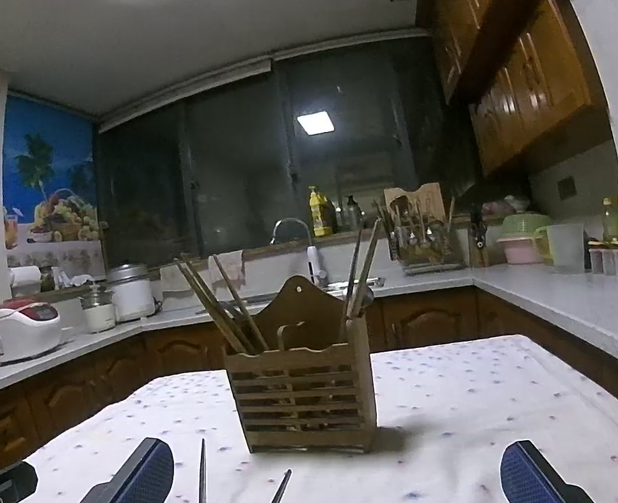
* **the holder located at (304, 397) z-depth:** 38 centimeters
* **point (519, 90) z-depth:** 120 centimeters
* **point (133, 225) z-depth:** 247 centimeters
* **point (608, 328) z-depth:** 43 centimeters
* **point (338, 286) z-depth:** 192 centimeters
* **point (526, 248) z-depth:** 154 centimeters
